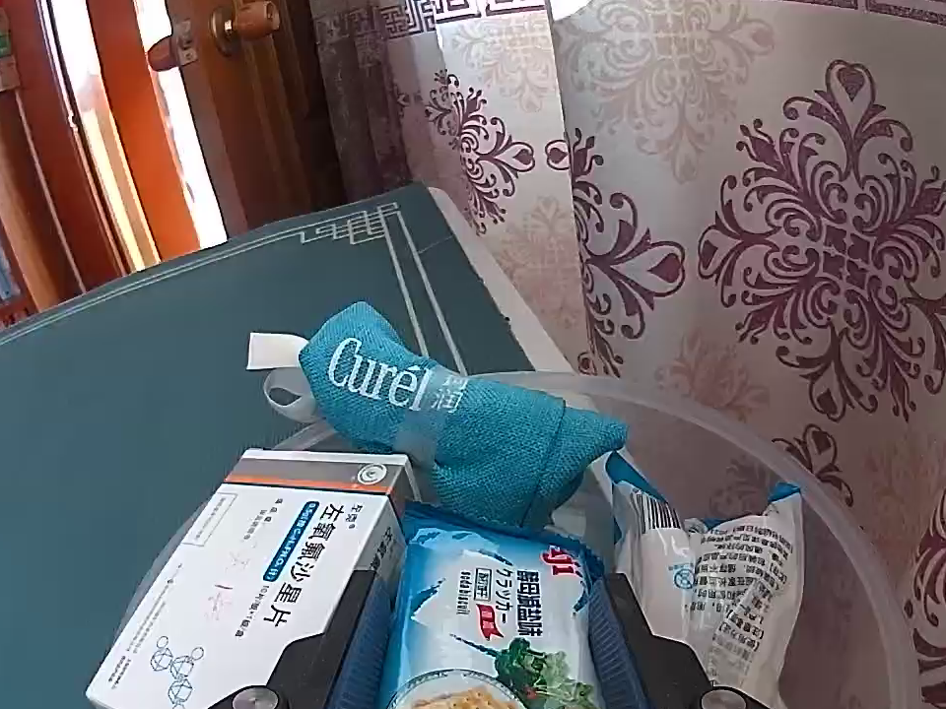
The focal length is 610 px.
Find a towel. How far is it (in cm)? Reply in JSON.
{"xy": [503, 452], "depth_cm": 17.2}
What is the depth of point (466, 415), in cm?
17.3
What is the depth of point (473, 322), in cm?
32.7
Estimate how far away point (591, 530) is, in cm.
20.8
